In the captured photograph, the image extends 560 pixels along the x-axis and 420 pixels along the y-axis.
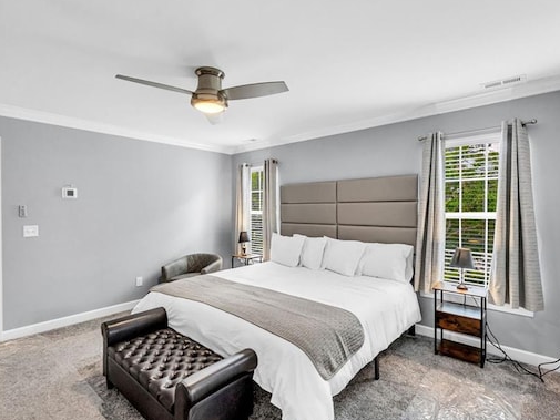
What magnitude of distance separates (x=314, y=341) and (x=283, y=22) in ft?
6.76

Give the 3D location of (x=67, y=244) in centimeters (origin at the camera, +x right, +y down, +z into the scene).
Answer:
(-274, 44, 386)

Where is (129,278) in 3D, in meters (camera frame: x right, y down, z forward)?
(-2.23, 1.01, 4.45)

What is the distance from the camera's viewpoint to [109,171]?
4254mm

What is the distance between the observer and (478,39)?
85.7 inches

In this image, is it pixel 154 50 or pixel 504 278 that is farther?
pixel 504 278

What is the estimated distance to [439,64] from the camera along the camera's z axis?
8.37ft

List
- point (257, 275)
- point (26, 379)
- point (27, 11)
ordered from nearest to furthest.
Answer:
point (27, 11), point (26, 379), point (257, 275)

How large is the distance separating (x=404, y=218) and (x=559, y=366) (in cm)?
189

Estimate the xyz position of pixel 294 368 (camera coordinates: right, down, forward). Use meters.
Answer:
(0.09, 0.99, 1.91)

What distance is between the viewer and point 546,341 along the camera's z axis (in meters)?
2.93

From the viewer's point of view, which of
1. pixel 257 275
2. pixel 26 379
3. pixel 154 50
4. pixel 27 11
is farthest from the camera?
pixel 257 275

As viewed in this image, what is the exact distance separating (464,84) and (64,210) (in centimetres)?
473

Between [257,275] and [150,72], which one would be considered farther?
[257,275]

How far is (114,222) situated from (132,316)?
2.12 metres

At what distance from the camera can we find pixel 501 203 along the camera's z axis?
9.89 ft

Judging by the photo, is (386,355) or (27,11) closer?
(27,11)

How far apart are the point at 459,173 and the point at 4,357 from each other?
5130 mm

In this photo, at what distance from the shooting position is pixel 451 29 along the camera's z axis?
6.72 ft

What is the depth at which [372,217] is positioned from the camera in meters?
3.98

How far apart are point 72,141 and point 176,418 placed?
3.68 meters

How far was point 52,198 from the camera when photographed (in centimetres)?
374

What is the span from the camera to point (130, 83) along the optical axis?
2.81 meters
